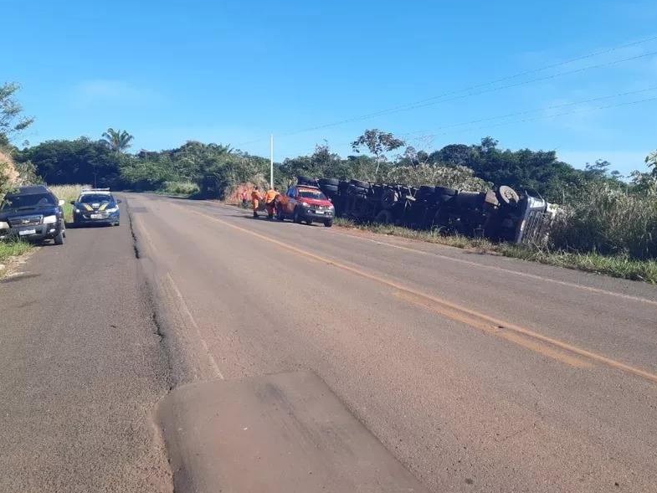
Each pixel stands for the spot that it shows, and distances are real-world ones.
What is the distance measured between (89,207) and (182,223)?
394 centimetres

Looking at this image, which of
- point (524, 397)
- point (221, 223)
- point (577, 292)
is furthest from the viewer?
point (221, 223)

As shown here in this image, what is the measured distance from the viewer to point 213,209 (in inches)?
1600

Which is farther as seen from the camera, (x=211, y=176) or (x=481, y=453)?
(x=211, y=176)

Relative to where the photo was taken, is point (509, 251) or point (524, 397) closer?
point (524, 397)

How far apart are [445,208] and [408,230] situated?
6.44ft

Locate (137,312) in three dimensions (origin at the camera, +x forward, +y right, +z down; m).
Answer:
(8.48, -2.76, 0.96)

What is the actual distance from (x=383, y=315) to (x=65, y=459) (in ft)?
16.0

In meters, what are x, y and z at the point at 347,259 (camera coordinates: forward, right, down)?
(14.53, 0.48, 0.31)

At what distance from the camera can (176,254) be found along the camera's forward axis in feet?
49.1

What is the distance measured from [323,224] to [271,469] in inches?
1009

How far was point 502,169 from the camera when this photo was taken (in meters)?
45.1

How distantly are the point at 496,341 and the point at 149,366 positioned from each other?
3.92 meters

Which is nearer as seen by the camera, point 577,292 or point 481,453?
point 481,453

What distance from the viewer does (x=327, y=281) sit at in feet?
36.0

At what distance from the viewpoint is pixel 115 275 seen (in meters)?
11.8

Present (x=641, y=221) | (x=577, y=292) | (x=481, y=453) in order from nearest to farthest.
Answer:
(x=481, y=453) < (x=577, y=292) < (x=641, y=221)

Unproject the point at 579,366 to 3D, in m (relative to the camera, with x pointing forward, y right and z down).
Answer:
(6.03, 2.59, 1.23)

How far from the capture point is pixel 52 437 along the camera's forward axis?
4433 millimetres

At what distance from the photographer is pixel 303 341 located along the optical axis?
687 cm

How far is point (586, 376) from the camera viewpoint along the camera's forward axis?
572 cm

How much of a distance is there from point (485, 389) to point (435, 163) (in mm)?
30717

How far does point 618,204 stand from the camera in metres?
16.3
